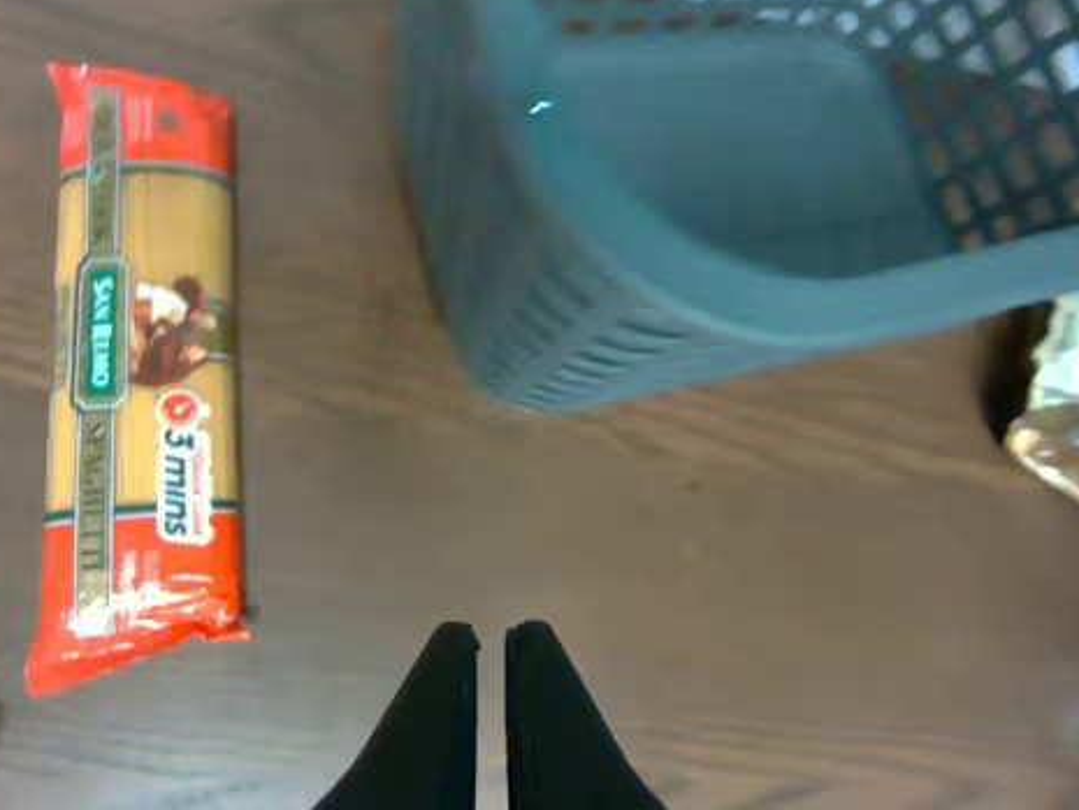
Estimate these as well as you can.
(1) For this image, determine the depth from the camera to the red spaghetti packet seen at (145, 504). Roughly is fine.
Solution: Depth: 0.35 meters.
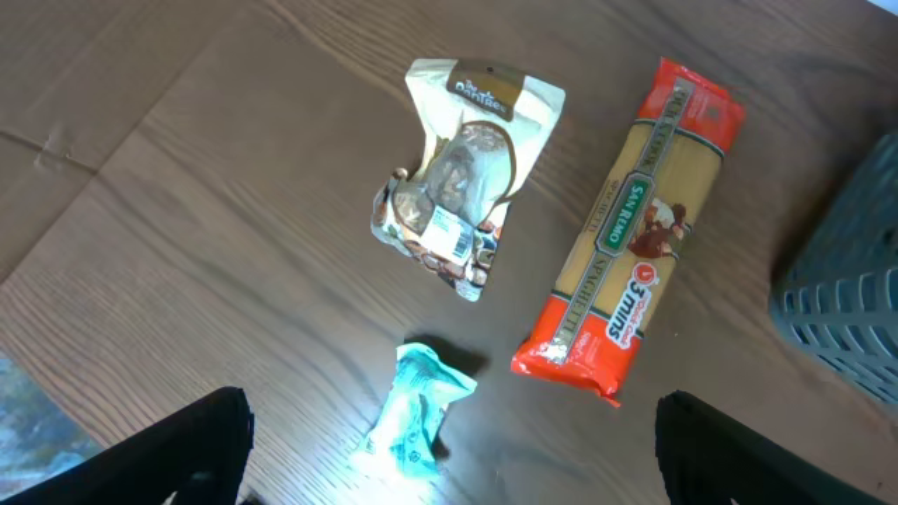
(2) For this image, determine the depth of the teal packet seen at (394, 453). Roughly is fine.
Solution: Depth: 0.38 meters.
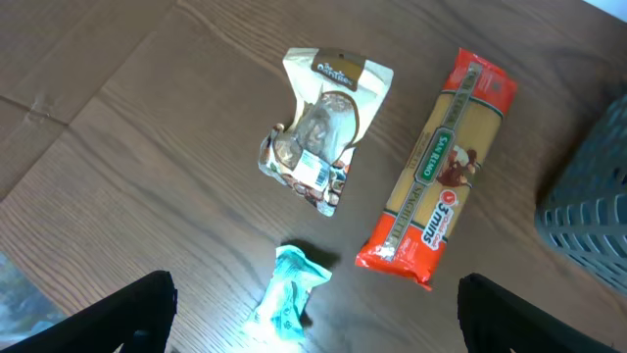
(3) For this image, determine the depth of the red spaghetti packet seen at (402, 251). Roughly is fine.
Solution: Depth: 0.39 meters.
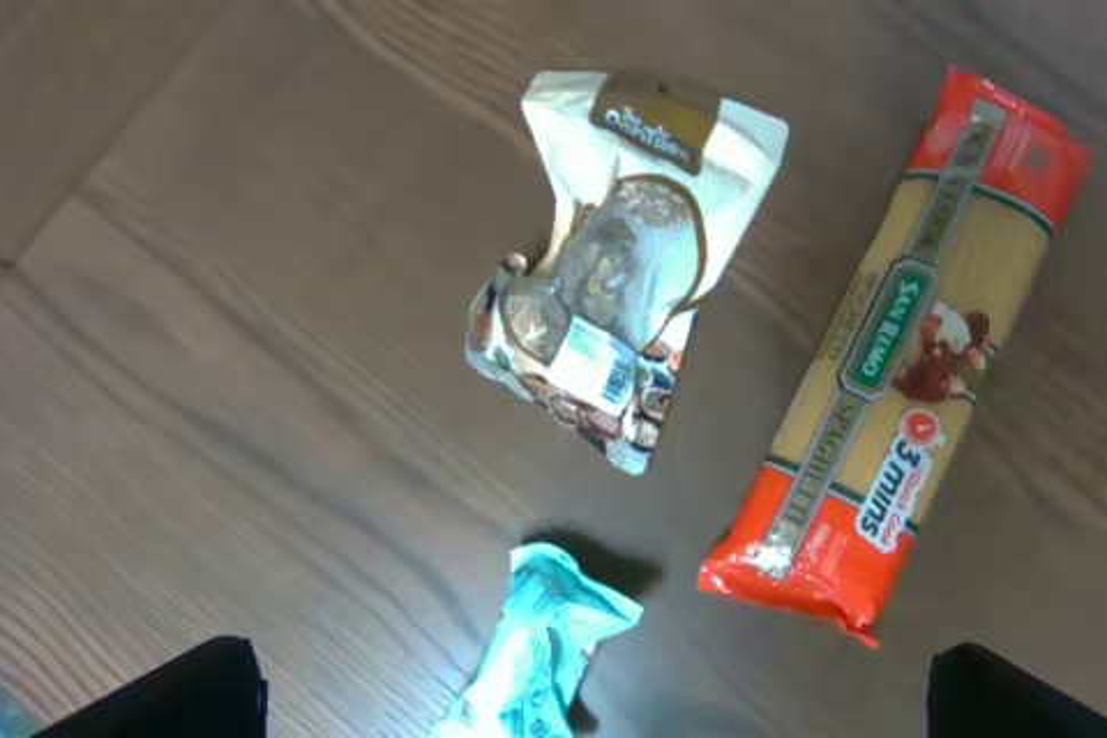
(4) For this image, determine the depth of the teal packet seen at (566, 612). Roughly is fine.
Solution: Depth: 0.37 meters.
